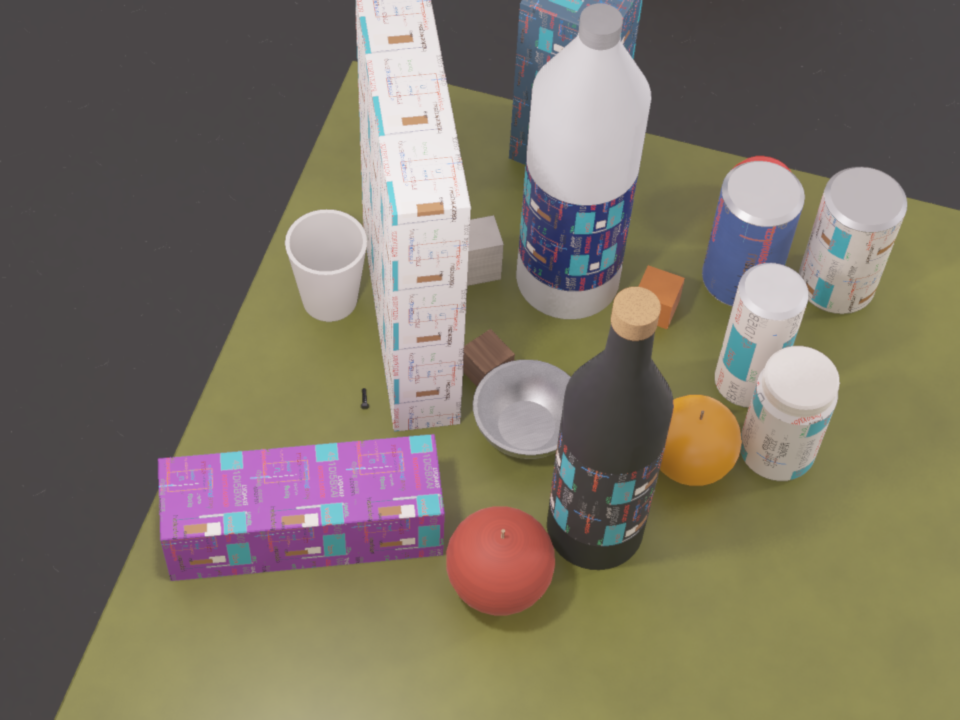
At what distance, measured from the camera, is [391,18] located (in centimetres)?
128.0

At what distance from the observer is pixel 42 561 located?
7.588 feet

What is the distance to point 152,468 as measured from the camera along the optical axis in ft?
7.853

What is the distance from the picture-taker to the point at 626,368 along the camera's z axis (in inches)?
45.77

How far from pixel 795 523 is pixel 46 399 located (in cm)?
135.6

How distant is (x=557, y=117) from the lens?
4.243ft

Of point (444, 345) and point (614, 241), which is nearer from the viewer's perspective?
point (444, 345)

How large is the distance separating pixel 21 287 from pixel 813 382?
5.004 ft

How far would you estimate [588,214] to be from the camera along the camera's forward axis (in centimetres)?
136.7

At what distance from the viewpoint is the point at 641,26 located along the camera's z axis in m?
2.868

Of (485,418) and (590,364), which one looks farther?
(485,418)

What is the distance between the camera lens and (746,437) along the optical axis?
1392 millimetres

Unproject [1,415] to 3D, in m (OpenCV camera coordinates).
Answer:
(-0.656, 0.076, 2.431)

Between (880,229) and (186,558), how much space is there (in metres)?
0.596

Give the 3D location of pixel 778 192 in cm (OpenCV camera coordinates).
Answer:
(23.8, -13.3, 141.3)

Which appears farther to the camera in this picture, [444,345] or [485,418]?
[485,418]

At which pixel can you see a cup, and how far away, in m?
(327, 252), 1.474 m

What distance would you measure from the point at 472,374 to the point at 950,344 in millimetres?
404
